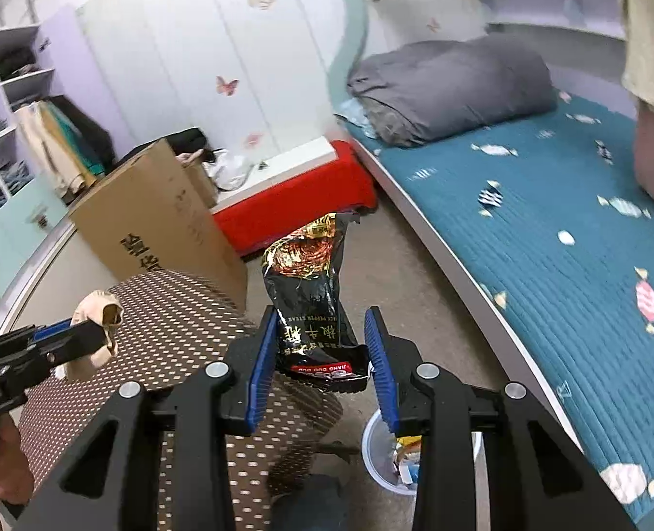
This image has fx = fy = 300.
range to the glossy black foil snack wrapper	10.8 cm
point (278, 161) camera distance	150.8 cm
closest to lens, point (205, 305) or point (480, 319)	Point (205, 305)
